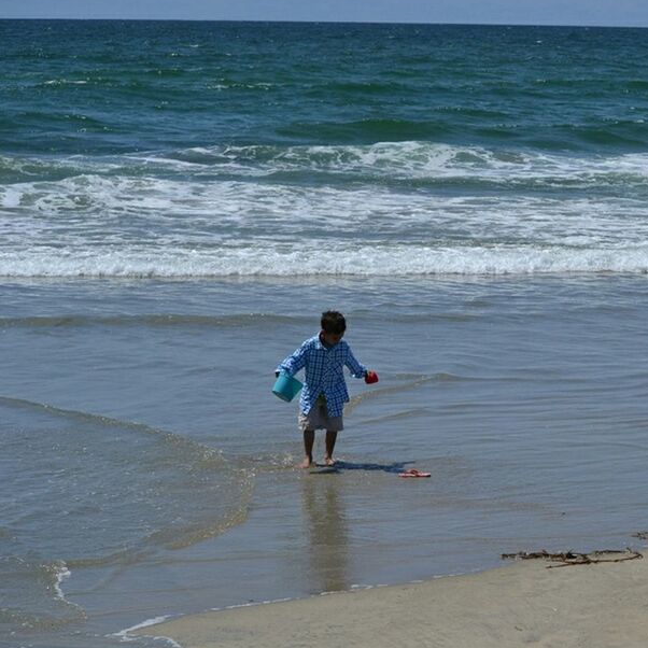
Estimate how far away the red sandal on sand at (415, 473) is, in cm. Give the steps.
Opposite edges: (398, 473), (431, 474)
Physical span ≈ 18.6 cm
Span in pixels = √((431 - 398)² + (474 - 473)²) = 33 px
Focal length ≈ 2580 px
Distance from the camera = focal length × physical span / span in pixels = 2580 × 18.6 / 33 = 1454.2 cm
